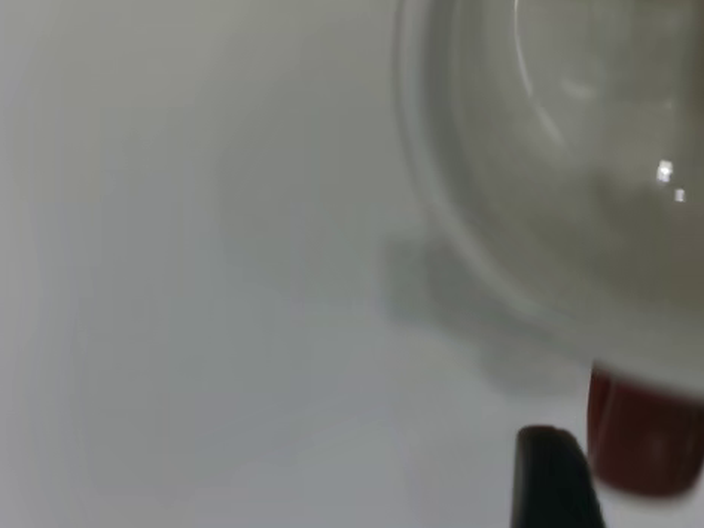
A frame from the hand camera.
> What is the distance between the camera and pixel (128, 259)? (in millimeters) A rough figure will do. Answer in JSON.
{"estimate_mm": 253}
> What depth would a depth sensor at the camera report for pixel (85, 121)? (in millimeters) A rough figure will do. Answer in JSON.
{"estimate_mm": 242}
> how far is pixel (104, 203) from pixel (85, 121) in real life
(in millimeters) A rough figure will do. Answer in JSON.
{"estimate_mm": 22}
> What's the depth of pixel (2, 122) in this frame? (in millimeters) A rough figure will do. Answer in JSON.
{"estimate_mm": 250}
